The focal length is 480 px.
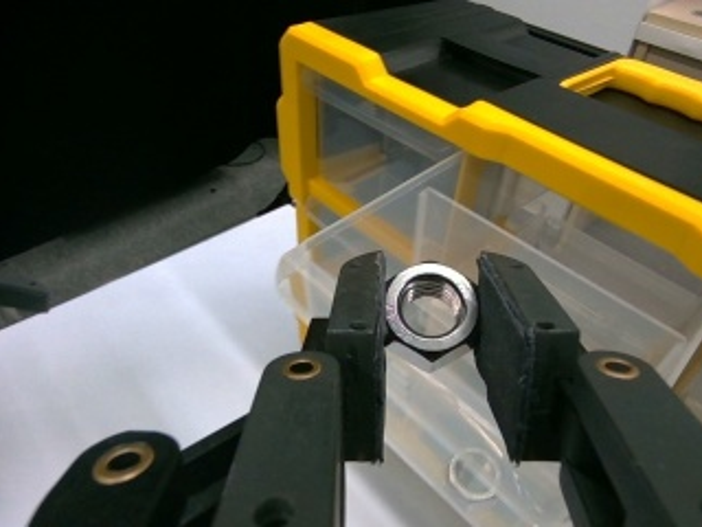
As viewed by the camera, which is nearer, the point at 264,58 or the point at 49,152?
the point at 49,152

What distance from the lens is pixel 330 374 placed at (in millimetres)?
69

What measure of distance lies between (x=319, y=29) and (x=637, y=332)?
22.5cm

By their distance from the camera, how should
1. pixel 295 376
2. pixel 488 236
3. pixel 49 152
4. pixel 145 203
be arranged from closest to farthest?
pixel 295 376
pixel 488 236
pixel 49 152
pixel 145 203

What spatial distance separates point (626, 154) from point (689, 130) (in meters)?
0.09

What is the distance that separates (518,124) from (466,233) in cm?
5.1

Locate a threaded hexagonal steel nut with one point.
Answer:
[431,308]

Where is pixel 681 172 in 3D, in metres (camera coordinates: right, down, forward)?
(0.126, -0.035, 0.171)

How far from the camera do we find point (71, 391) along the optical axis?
0.45 metres

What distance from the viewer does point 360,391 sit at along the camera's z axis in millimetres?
78

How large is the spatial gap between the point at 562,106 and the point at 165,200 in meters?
1.59

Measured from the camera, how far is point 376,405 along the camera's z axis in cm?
7.9

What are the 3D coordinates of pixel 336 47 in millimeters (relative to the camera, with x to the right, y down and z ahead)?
(-7, -114, 253)

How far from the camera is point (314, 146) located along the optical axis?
1.057ft

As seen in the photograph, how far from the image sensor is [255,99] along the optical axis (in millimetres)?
1637

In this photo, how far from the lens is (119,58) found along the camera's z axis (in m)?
1.25

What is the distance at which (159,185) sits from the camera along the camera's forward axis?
61.08 inches

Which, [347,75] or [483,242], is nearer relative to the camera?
[483,242]
